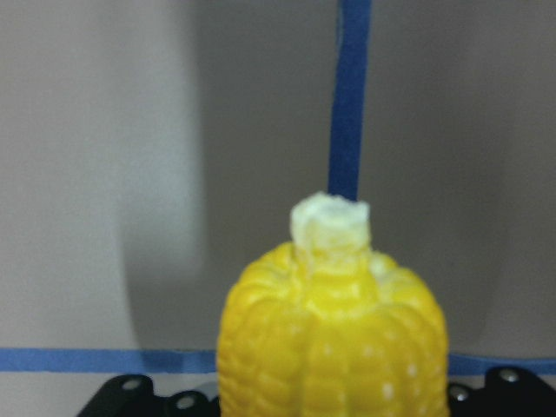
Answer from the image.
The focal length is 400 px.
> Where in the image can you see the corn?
column 334, row 338
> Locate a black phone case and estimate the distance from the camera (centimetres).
not visible
